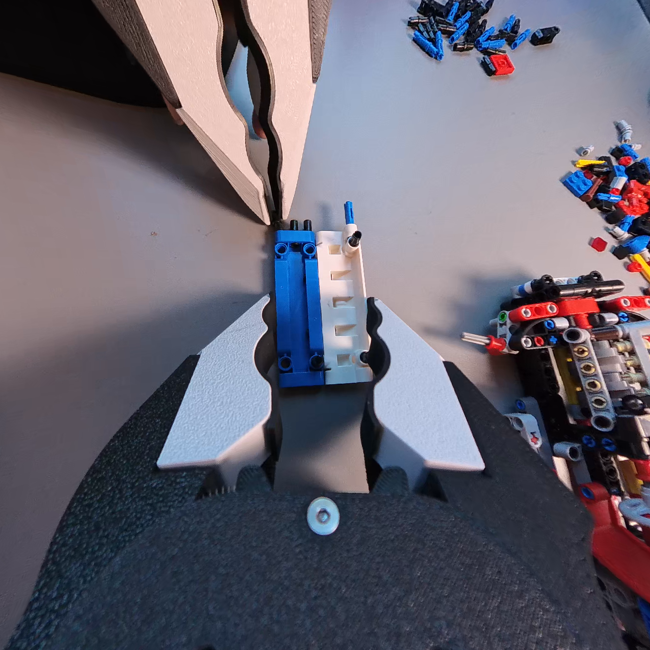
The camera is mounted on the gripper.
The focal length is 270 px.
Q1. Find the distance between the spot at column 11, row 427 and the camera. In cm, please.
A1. Approx. 12.4cm.

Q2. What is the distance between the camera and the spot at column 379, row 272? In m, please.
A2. Approx. 0.168m.

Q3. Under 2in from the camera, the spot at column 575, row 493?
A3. Nope.

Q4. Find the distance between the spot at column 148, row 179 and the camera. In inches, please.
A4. Approx. 6.4in.

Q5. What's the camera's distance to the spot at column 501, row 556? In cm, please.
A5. Approx. 4.5cm.

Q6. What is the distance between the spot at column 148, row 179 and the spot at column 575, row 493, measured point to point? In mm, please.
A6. Approx. 293mm.

